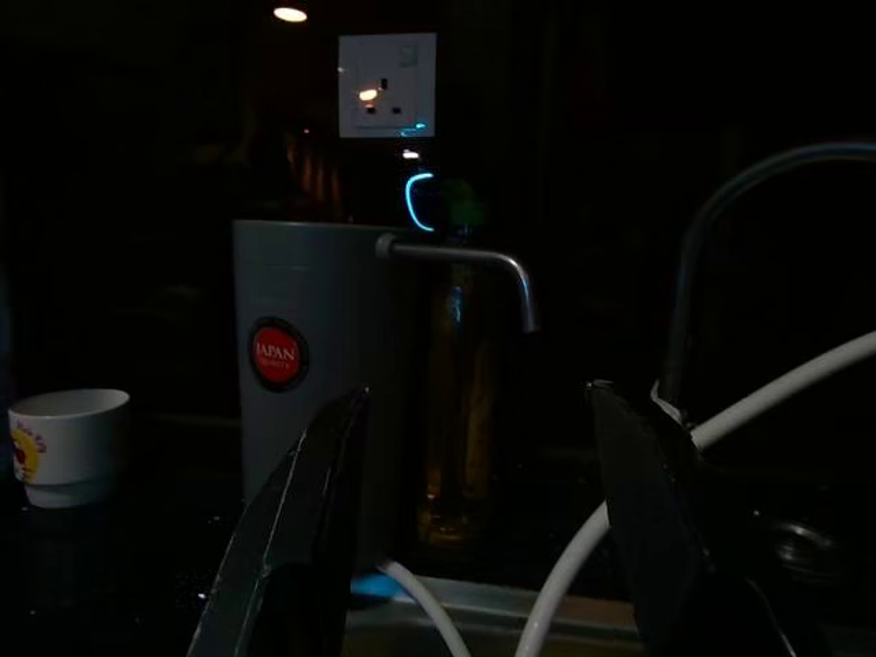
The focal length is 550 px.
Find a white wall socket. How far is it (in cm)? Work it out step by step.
Position in the image: (388, 67)
Edges: (387, 34), (387, 137)
Span in the image = 137 - 34 = 103 px
Actual span: about 8.1 cm
Depth = focal length * actual span / span in the image = 550 * 8.1 / 103 = 43.3 cm
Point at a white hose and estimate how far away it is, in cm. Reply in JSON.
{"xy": [567, 571], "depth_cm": 27.8}
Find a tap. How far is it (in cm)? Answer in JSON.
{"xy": [390, 249], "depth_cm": 33.8}
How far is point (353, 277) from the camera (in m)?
0.34
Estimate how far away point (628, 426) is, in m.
0.09
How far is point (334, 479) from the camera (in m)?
0.08
